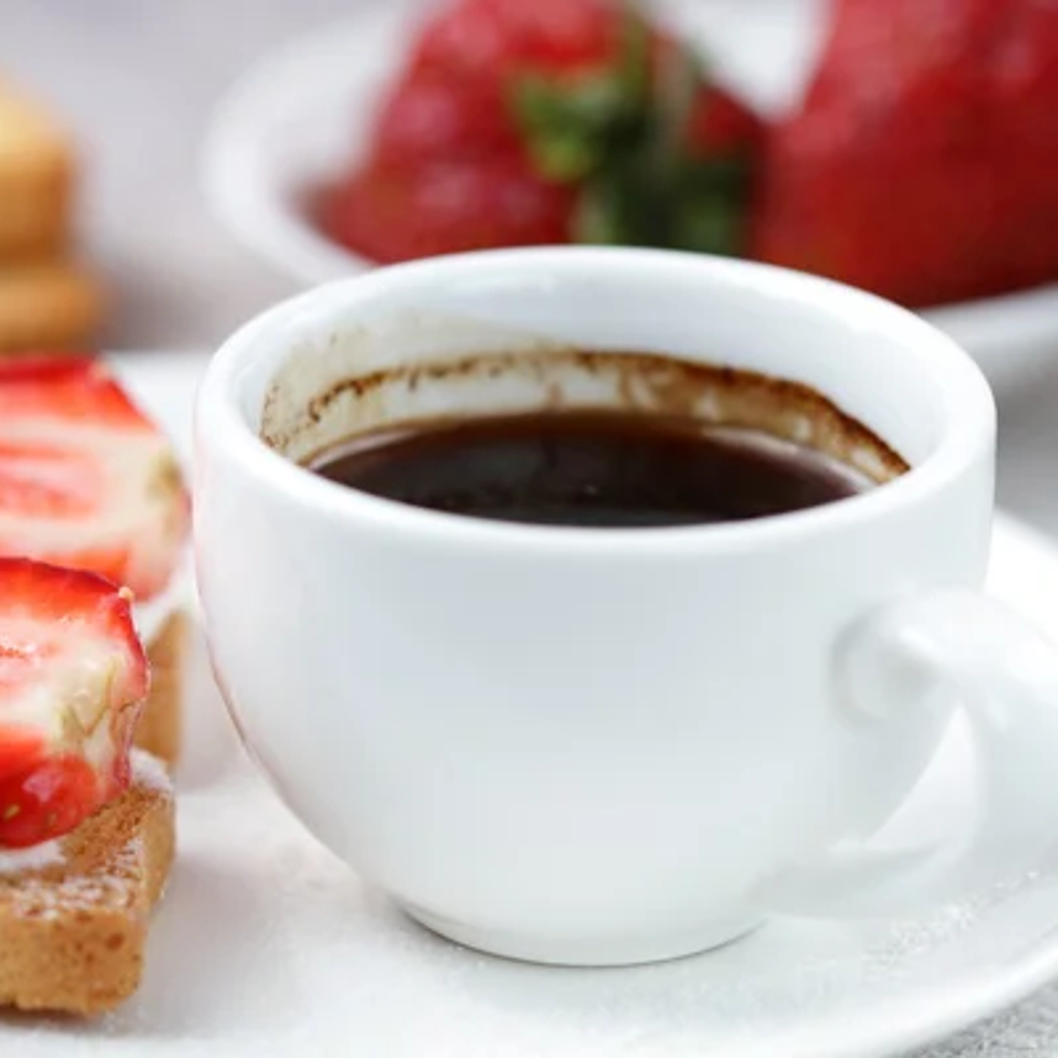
Less than 100 millimetres from the camera: is that where the black coffee is? (yes/no)
Answer: no
What's the distance to pixel (337, 718) from the camera position? No need to be exact. Write numbers in words.
Answer: two hundred eighty-four millimetres
Please estimate how far pixel (75, 786) lies from the black coffee at (591, 469). No need to be exact. Write numbers in words.
Answer: fifty-seven millimetres
I want to know how far pixel (75, 786) is from the camera. No need to be exact. Write numbers in words.
Answer: two hundred eighty-six millimetres
please estimate depth for pixel (427, 458)
No need to be exact. Write numbers in words.
Answer: three hundred seventeen millimetres
I want to know how far pixel (913, 416) is from the camera. No need to be exact. Write numbers in words.
Answer: two hundred ninety-six millimetres
Say how far pixel (427, 458) is from pixel (337, 718). No need to be exact. Write numbers in words.
Answer: thirty-nine millimetres
